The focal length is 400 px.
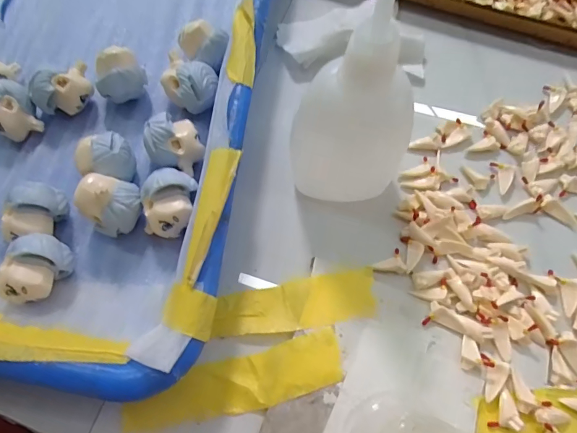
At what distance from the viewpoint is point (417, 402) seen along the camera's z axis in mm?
149

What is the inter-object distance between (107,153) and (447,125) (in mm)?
157

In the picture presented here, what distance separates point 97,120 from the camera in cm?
19.7

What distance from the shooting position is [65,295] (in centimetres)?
15.8

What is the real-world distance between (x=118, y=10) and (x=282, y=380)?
0.216m

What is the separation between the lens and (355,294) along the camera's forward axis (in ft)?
0.547

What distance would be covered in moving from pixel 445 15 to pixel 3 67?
237mm

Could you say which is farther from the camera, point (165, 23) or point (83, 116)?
point (165, 23)

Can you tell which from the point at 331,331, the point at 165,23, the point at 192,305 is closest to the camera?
the point at 192,305

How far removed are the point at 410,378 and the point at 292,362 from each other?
44 mm

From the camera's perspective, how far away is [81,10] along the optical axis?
0.223 metres

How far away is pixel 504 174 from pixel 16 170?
22.8 cm

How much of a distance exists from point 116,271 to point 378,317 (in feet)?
0.360

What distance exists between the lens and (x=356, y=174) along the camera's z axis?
0.564ft

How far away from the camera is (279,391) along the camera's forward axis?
15.0 cm

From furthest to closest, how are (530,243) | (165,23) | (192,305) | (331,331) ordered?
(165,23)
(530,243)
(331,331)
(192,305)

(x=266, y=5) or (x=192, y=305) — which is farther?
(x=266, y=5)

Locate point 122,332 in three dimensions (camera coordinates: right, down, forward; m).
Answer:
(-0.064, 0.044, 0.150)

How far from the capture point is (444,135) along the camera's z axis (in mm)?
200

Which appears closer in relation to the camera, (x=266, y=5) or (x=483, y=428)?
(x=483, y=428)

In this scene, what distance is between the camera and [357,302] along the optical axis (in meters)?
0.165

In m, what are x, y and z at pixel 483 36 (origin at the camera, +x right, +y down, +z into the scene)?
(0.105, -0.098, 0.228)

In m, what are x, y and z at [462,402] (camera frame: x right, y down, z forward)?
(0.062, 0.067, 0.149)
